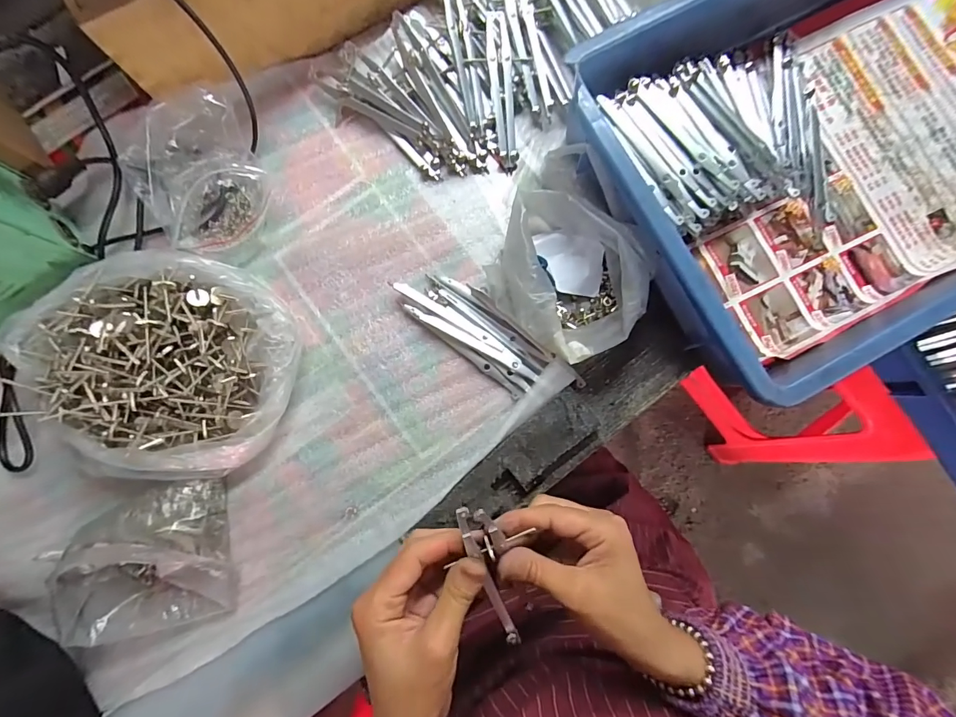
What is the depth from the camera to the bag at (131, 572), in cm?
31.7
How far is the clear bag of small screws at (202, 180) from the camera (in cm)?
35.2
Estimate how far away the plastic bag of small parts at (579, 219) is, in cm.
33.4
